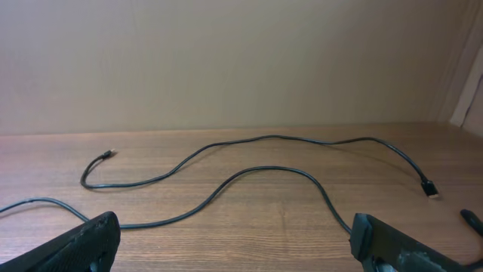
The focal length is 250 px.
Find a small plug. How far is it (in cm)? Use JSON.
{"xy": [428, 186], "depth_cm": 36.9}
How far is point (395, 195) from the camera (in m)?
0.38
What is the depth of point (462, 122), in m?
0.59
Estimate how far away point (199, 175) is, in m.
0.45
